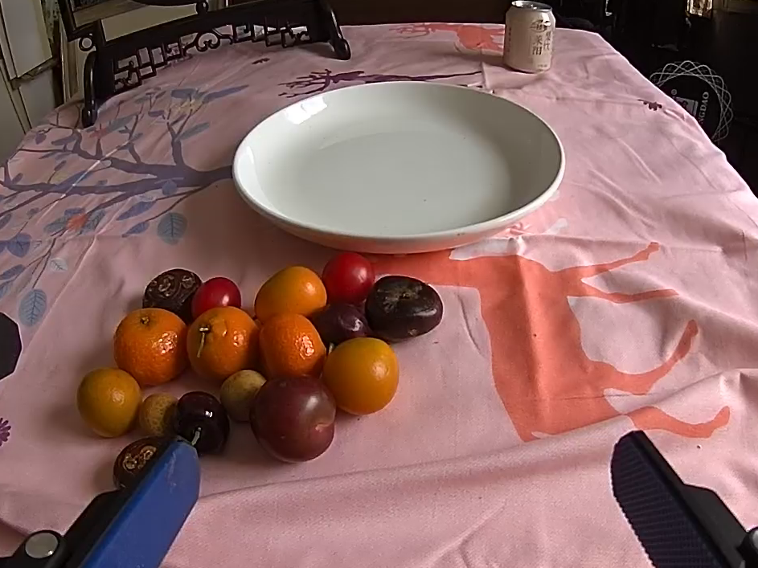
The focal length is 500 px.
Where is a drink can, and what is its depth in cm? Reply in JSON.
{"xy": [530, 36], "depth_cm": 54.7}
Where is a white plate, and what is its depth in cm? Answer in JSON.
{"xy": [255, 183], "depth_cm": 34.7}
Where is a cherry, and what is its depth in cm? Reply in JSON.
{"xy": [202, 422], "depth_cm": 20.8}
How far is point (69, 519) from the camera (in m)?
0.158
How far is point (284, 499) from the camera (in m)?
0.189
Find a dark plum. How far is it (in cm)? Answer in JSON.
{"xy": [295, 418], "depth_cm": 20.2}
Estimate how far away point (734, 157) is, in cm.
122.3
